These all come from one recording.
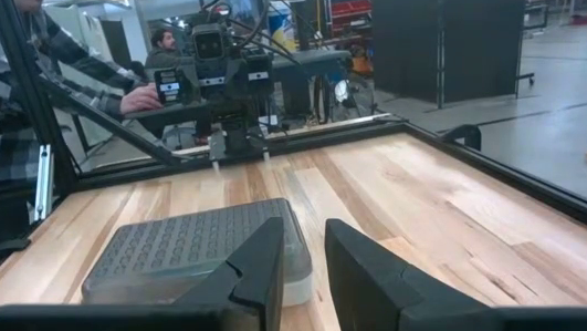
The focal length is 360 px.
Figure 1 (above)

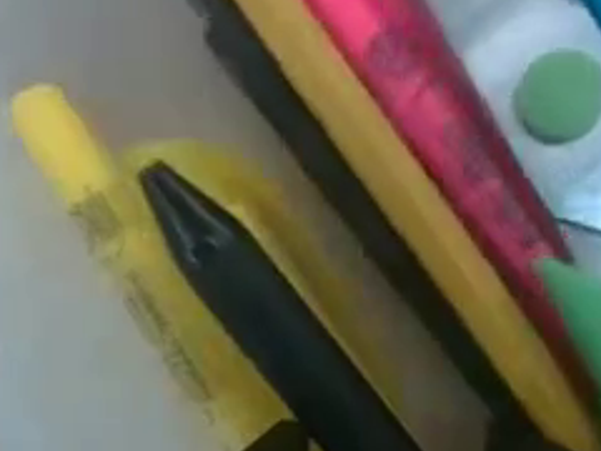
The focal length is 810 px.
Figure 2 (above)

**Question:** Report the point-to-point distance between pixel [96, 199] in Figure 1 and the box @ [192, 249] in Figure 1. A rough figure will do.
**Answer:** 17 inches

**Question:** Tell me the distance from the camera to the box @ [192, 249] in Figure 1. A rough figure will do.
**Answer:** 13 inches

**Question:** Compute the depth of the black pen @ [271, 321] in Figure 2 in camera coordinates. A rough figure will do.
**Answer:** 4 inches

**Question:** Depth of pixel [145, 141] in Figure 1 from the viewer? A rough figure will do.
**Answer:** 29 inches

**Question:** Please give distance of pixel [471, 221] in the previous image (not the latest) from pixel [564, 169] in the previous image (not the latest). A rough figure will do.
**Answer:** 99 inches

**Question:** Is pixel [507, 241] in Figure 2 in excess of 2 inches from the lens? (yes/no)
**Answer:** yes

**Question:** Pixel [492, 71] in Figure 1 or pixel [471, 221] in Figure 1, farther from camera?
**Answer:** pixel [492, 71] in Figure 1

